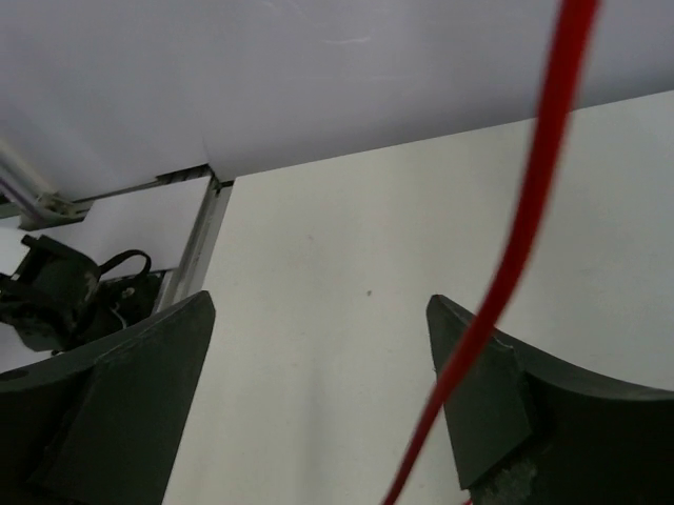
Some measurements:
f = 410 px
Input: distance camera pixel (81,194)
Output: About 71.9 cm.
Input: depth from camera for pixel (84,28)
Output: About 50.5 cm.
Input: Relative to the camera, is pixel (326,229) farther off than pixel (229,125)?
Output: No.
Input: how far away is pixel (436,97) from the camera in this shot
Output: About 55.6 cm.
Input: What's the camera depth reading for pixel (47,57)?
Output: About 53.4 cm.
